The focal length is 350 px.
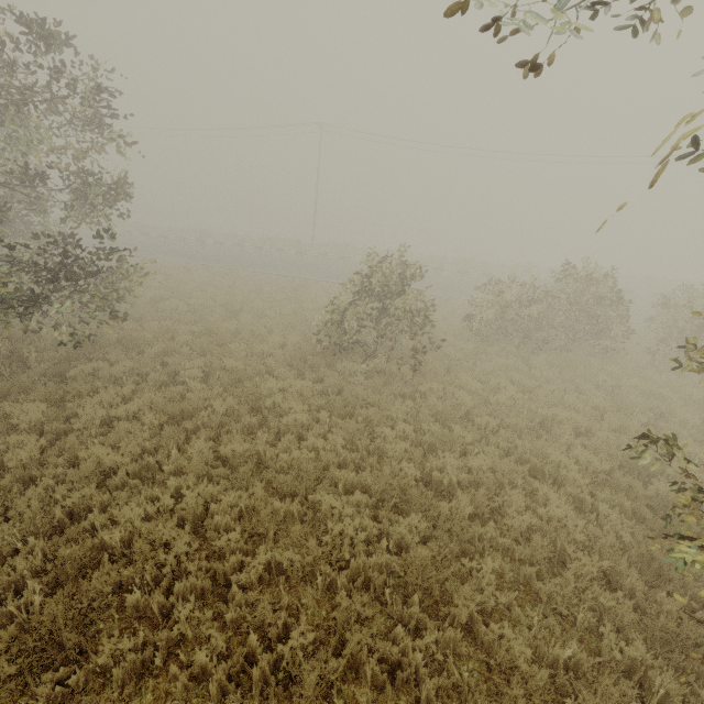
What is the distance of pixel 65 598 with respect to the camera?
4145 mm

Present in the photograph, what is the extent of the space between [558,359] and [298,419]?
395 inches

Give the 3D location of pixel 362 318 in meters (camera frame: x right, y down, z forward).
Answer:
(0.31, -0.98, 10.33)

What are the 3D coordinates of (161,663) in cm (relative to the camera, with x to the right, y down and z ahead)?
(-200, 327, 369)

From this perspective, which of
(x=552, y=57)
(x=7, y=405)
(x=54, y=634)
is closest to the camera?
(x=552, y=57)

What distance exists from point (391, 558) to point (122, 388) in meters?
7.32

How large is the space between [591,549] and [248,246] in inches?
1282

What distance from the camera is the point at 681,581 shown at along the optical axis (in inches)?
185

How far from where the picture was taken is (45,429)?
683 cm

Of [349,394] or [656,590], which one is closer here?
[656,590]

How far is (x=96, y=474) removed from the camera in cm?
601

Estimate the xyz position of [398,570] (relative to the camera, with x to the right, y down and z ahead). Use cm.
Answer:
(61, 285, 459)

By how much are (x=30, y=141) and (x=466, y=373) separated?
495 inches

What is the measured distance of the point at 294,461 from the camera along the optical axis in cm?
649

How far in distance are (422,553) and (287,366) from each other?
22.1ft

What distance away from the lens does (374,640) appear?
167 inches

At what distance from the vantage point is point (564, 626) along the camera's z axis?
15.0 feet

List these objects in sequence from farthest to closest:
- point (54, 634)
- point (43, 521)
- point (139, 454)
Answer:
point (139, 454), point (43, 521), point (54, 634)

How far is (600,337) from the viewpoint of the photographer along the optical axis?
45.8 ft

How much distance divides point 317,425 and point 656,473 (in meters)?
6.86

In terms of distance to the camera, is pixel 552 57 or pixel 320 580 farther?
pixel 320 580

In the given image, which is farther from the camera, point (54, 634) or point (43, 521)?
point (43, 521)
